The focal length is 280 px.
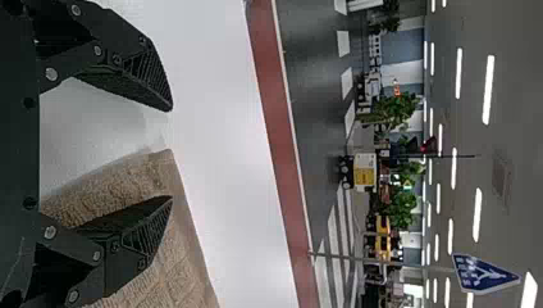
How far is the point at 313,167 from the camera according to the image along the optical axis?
12.535 feet

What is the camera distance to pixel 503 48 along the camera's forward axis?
4.42m

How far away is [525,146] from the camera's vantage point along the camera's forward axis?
3795mm

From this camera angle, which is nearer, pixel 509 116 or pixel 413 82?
pixel 509 116

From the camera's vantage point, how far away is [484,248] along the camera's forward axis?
552.1cm

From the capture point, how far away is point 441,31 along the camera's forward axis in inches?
362.31

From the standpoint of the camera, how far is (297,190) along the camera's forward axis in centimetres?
318.4

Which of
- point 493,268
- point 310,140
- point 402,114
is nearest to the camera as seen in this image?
point 493,268

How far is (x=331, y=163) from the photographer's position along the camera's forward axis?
192.18 inches

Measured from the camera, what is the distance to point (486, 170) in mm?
5350

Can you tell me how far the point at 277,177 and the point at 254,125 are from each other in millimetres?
2298

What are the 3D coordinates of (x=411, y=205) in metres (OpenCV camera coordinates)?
(5.076, 1.924, 10.001)

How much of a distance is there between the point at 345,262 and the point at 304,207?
3.09 metres

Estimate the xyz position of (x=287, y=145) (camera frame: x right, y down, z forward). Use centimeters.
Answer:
(16.8, -7.6, 294.5)

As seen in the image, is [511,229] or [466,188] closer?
[511,229]

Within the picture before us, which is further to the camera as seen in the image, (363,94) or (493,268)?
(363,94)

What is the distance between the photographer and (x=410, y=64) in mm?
13297

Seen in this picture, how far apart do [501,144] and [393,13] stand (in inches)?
405.57

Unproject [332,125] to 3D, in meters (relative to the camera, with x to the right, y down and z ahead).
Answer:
(1.125, -0.513, 5.151)

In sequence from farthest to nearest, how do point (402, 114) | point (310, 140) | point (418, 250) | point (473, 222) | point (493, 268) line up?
point (418, 250) → point (402, 114) → point (473, 222) → point (310, 140) → point (493, 268)

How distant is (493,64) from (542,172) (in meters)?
2.35

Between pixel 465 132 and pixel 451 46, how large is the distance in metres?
2.92

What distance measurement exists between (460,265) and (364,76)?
29.550 ft
